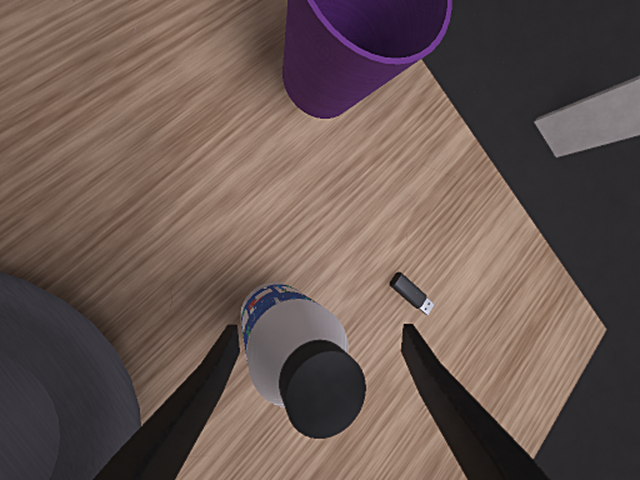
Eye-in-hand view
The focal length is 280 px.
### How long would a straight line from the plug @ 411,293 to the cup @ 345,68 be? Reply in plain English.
Approximately 0.178 metres.

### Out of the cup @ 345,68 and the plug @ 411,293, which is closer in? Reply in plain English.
I'd say the cup.

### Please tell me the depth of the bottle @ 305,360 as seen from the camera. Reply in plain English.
It's about 0.096 metres away.

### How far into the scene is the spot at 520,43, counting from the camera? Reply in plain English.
Roughly 1.319 metres.

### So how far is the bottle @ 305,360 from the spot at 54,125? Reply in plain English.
Close to 0.210 metres.

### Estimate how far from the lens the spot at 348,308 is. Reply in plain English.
Estimated at 0.232 metres.

